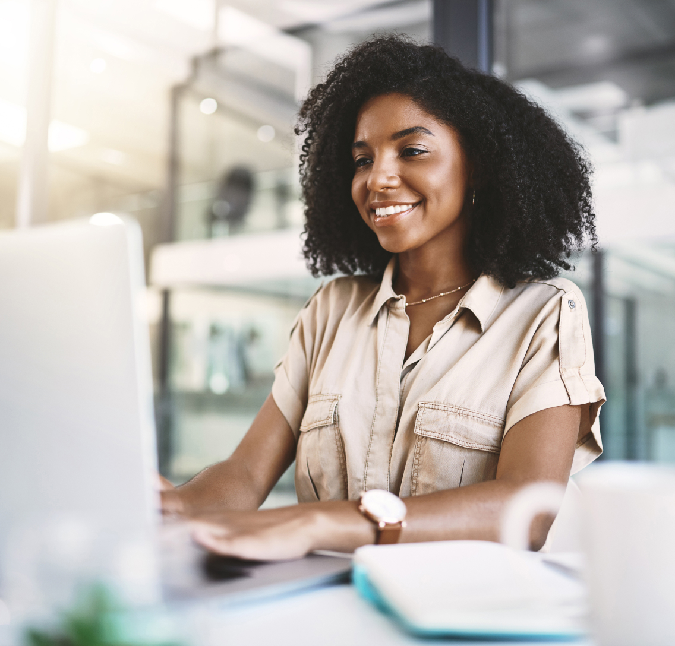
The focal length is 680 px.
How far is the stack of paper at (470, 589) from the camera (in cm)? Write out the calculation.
Edge pixels: (357, 589), (587, 589)
Actual size ≈ 19.8 cm
Apparent size = 587 − 357 = 230 px
Depth = focal length × actual size / apparent size = 680 × 19.8 / 230 = 58.5 cm
